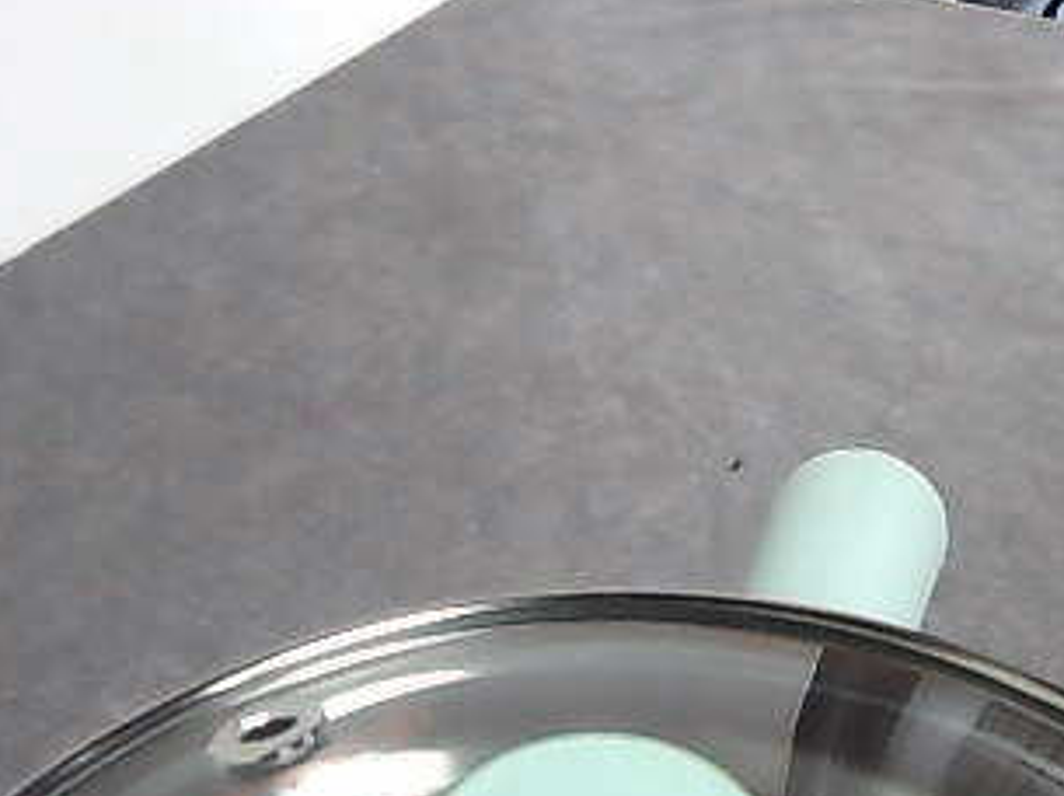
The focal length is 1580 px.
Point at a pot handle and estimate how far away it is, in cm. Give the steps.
Position in the image: (845, 532)
Edges: (768, 513), (946, 549)
Apparent size = √((946 − 768)² + (549 − 513)²) = 182 px
True size ≈ 3.1 cm
Distance = focal length × true size / apparent size = 1580 × 3.1 / 182 = 26.9 cm
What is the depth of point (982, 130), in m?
0.64
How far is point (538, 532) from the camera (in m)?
0.46
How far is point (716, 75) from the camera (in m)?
0.68
